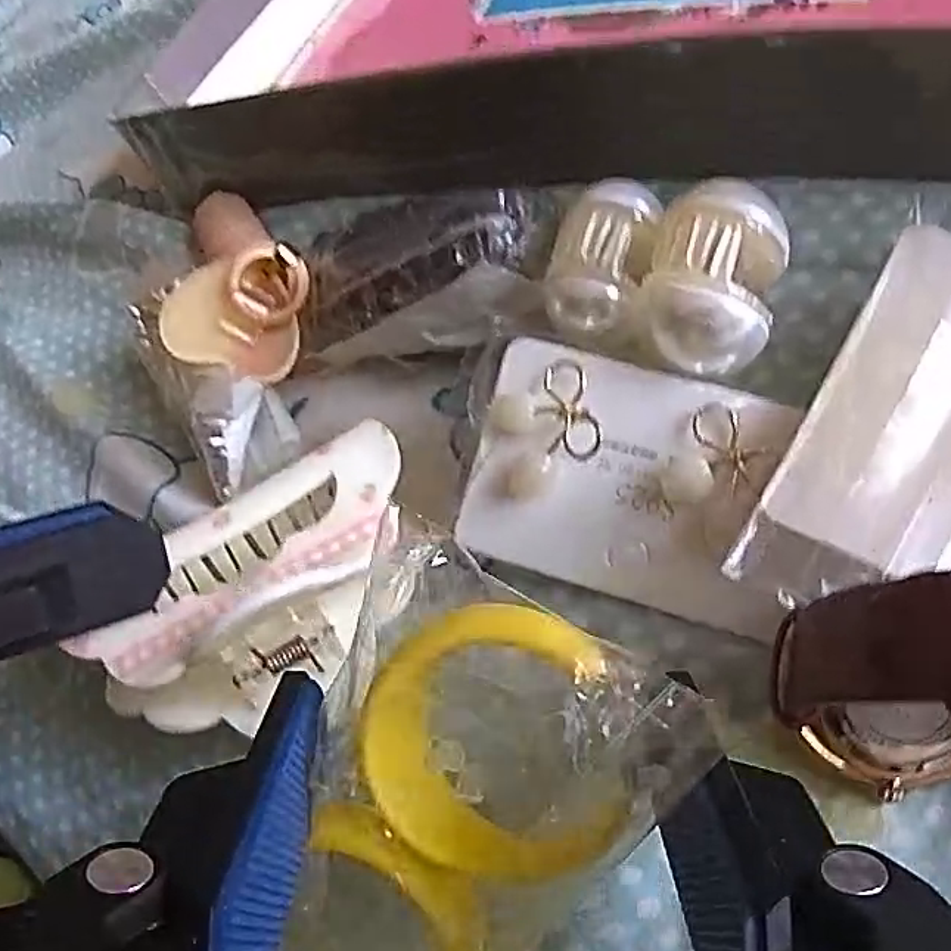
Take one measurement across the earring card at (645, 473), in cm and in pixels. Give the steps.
Real span ≈ 4.0 cm
Endpoints: (611, 594), (673, 376)
Apparent span = √((673 - 611)² + (594 - 376)²) = 227 px
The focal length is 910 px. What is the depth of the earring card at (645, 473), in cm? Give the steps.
Depth = focal length · real span / apparent span = 910 · 4.0 / 227 = 16.0 cm
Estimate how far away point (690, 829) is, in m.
0.09
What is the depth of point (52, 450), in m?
0.24
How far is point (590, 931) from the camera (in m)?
0.13
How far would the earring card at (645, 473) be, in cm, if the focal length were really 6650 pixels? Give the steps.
Depth = focal length · real span / apparent span = 6650 · 4.0 / 227 = 117.2 cm
